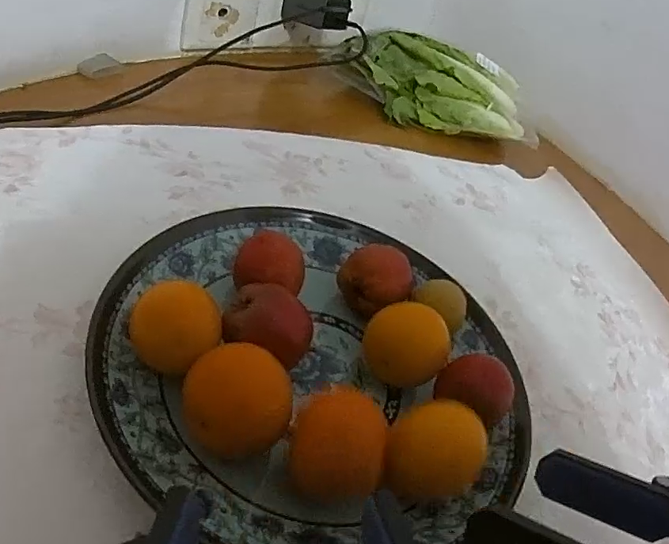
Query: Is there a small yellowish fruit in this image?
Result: yes
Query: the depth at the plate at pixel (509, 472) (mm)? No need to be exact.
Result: 165
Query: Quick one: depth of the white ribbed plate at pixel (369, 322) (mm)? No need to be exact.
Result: not in this picture
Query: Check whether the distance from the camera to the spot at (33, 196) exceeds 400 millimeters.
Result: no
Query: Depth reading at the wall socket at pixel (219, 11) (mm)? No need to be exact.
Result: 452
